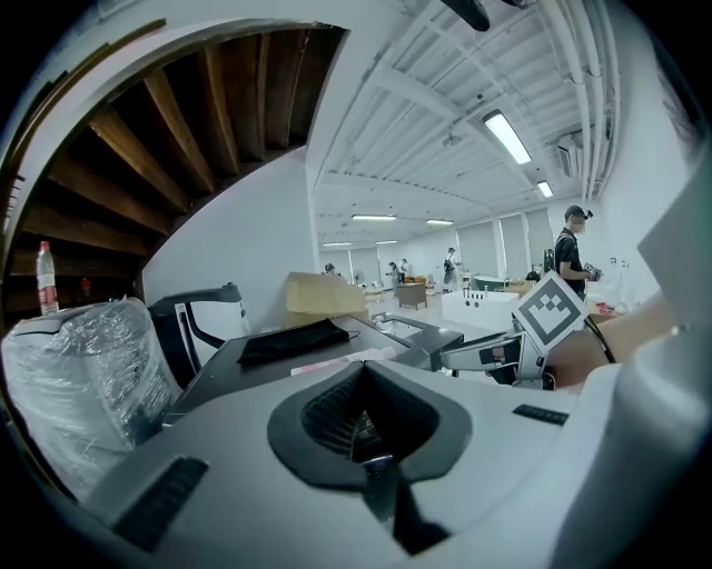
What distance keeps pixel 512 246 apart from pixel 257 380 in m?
6.514

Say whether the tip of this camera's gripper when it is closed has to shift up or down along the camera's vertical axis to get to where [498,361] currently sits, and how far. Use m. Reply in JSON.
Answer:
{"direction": "down", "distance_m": 0.040}

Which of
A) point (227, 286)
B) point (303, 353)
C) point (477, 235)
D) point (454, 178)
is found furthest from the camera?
point (477, 235)

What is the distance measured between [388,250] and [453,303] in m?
3.375

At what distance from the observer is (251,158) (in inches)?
46.17

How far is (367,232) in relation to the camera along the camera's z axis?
5.410m

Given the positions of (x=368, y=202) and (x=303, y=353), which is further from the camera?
(x=368, y=202)

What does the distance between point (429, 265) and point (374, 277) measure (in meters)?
2.023

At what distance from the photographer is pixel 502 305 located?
2.352 metres

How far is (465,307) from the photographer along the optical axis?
3.070 meters

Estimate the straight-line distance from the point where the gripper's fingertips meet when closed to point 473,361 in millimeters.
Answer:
155

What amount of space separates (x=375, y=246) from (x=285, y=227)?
496.3 cm

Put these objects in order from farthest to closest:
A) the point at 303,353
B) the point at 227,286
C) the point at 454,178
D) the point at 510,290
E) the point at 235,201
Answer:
the point at 510,290
the point at 454,178
the point at 235,201
the point at 227,286
the point at 303,353

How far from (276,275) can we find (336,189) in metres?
2.094

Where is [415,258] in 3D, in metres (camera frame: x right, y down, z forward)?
(2.061, -0.821, 5.777)

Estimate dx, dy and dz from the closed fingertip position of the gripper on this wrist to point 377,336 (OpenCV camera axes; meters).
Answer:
(0.056, 0.123, 0.409)

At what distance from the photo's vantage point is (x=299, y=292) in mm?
1064

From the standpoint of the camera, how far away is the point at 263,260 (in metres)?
1.427

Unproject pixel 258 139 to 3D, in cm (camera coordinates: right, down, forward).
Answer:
(-78.7, -113.1, 97.7)

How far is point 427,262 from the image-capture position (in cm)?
559.4

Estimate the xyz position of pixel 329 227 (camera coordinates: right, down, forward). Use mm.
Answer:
(-832, -1618, 4833)

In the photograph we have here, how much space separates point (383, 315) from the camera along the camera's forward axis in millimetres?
1758

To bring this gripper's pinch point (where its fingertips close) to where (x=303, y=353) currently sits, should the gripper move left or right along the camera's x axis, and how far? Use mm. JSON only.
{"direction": "left", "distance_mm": 169}

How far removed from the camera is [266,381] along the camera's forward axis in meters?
0.322

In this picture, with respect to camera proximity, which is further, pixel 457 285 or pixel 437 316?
pixel 457 285

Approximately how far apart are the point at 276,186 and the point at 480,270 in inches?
240.13
